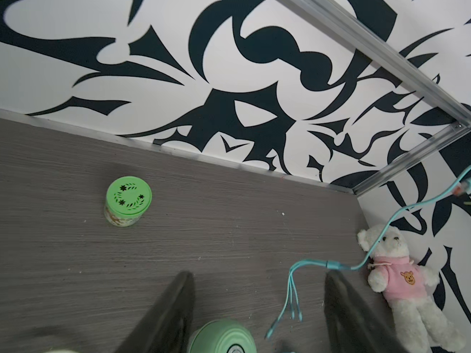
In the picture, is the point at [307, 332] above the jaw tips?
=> no
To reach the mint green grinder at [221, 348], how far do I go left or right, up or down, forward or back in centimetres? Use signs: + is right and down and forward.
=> -4.3, +25.7, +10.0
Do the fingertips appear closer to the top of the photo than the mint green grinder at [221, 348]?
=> yes
